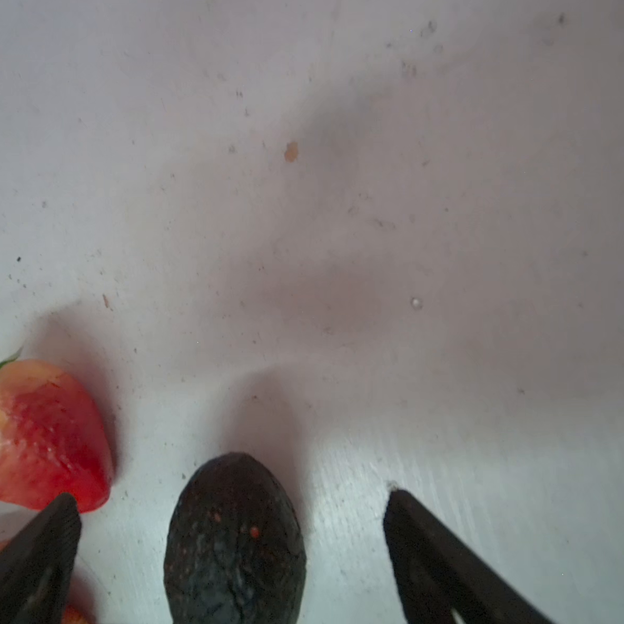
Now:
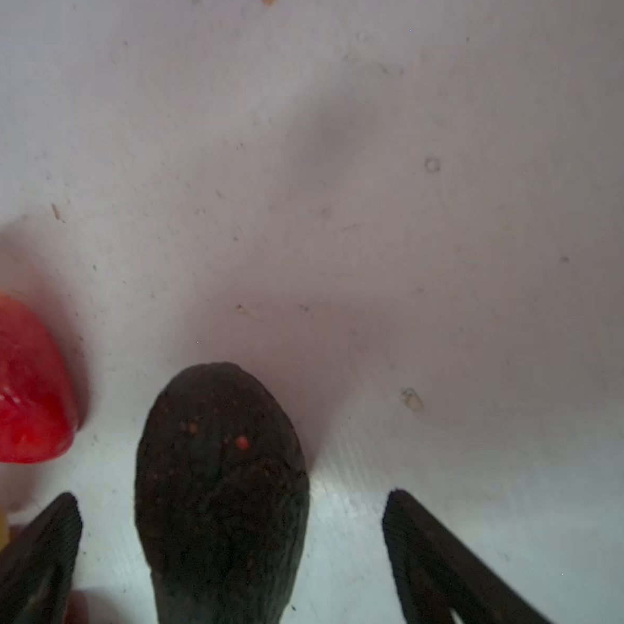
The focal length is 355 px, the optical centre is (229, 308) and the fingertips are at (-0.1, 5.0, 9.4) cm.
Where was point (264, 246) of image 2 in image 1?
[278, 351]
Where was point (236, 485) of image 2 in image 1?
[248, 567]
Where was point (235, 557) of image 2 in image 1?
[246, 622]
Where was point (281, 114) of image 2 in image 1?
[297, 248]
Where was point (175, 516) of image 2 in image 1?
[200, 584]
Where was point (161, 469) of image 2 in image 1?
[190, 547]
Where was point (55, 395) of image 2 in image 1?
[98, 460]
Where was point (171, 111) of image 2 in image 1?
[207, 233]
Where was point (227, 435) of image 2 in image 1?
[243, 525]
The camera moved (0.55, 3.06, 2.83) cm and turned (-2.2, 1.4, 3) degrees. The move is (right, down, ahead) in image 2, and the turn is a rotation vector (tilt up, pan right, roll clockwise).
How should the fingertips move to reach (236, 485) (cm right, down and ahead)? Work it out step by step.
Same point in image 1: (248, 567)
Lens distortion: small, but non-square pixels can throw off triangulation
Estimated depth ~ 8.9 cm
Right of the camera ~ 0.2 cm
Down from the camera ~ 4.2 cm
From the fingertips = (right, down, depth) - fingertips = (0.2, 4.2, 8.9) - (-0.1, 5.0, 9.4) = (0.3, -0.8, -0.5) cm
Between the fingers? maybe
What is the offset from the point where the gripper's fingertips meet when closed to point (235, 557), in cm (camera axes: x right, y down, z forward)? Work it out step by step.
Same point in image 1: (246, 622)
Lens distortion: small, but non-square pixels can throw off triangulation
Estimated depth ~ 8.7 cm
Right of the camera ~ 0.2 cm
Down from the camera ~ 5.7 cm
From the fingertips = (right, down, depth) - fingertips = (0.2, 5.7, 8.7) - (-0.1, 5.0, 9.4) = (0.3, 0.7, -0.7) cm
Between the fingers? yes
